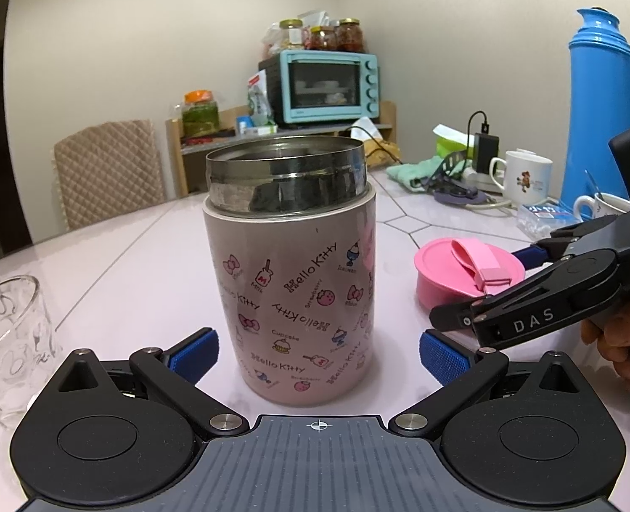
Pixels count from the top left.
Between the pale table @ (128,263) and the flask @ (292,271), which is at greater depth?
The pale table
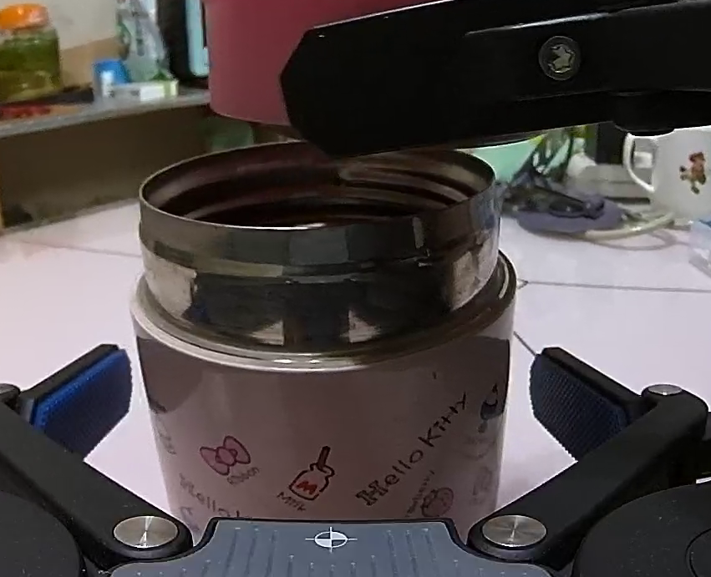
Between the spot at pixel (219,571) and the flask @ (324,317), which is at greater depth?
The flask @ (324,317)
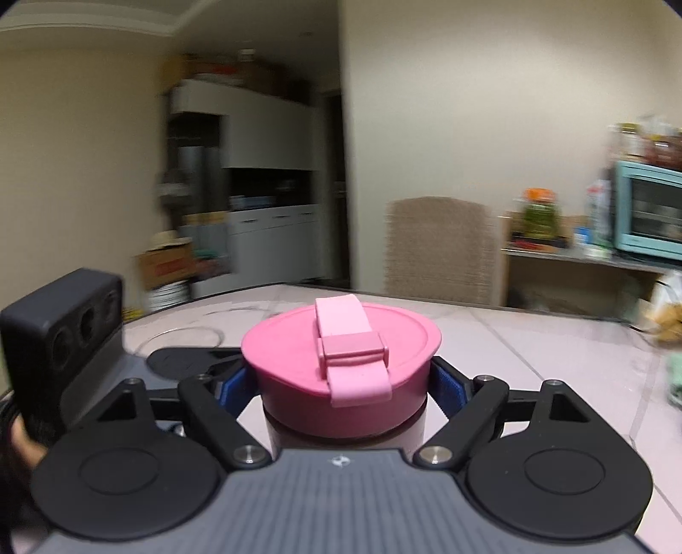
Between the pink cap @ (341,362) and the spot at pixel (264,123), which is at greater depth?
The spot at pixel (264,123)
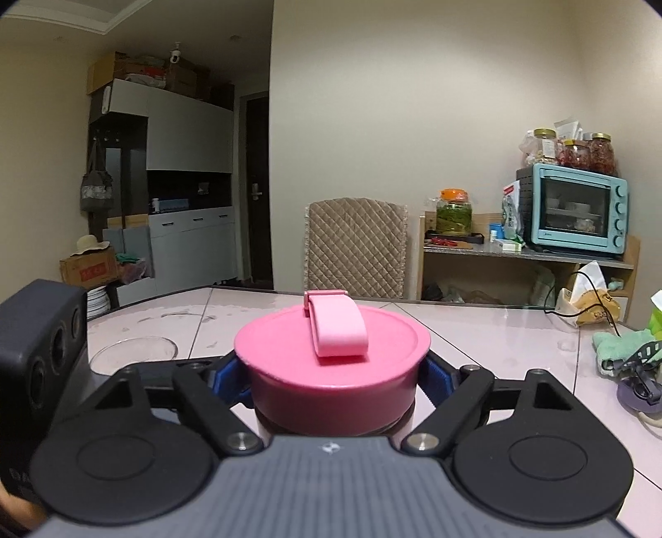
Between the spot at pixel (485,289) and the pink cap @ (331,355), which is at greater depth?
The spot at pixel (485,289)
